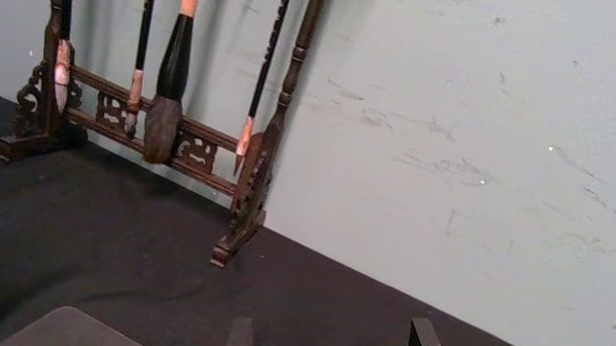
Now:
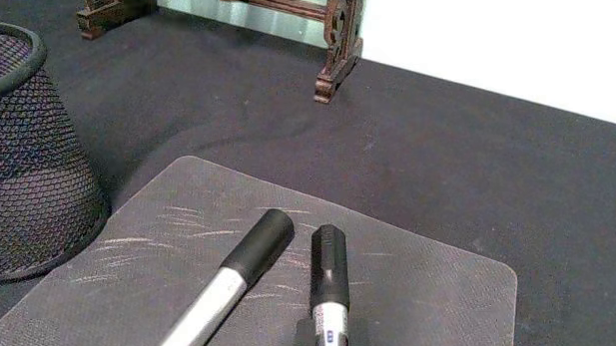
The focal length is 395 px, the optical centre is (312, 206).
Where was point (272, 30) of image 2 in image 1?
[189, 186]
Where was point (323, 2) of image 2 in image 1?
[235, 182]
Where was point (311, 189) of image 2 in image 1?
out of view
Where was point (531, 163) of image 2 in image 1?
out of view
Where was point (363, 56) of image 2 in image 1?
[265, 224]
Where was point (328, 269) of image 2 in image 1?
out of view
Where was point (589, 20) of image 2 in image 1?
[436, 239]
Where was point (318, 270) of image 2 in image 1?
out of view
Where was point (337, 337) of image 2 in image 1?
out of view
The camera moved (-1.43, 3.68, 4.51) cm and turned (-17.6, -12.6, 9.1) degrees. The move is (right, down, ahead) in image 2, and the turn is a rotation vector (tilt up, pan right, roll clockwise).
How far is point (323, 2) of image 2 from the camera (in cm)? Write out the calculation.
Same point in image 1: (235, 182)
Lens distortion: small
Without the rotation = (235, 182) rotated by (17.6, 12.6, -9.1) degrees = (308, 62)
Shift in y = 62 − 2 = 60 px
Pixels from centre = 62 − 206 = -144 px
Depth = (focal length × move down − pixels from centre × move ahead) ÷ shift = (395 × 3.68 − (-144) × 4.51) ÷ 60 = (1453.6 − (-649.44)) ÷ 60 = 2103.04 ÷ 60 = 35.1 cm
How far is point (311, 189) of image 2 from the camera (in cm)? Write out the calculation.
Same point in image 1: out of view, so can't triangulate
Depth ≈ 26.1 cm
